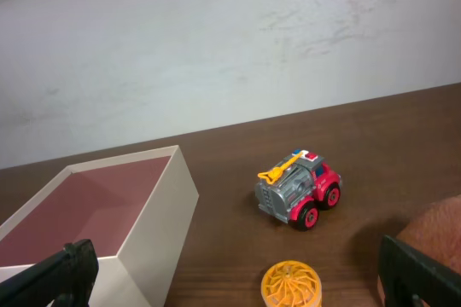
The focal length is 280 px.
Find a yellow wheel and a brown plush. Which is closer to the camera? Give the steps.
Yellow wheel: at (293, 286), depth: about 23.7 cm
Brown plush: at (459, 234), depth: about 18.5 cm
Depths: 18.5 < 23.7
Closer to the camera: brown plush
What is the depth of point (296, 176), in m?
0.301
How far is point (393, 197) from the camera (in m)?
0.328
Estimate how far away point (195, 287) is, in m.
0.292
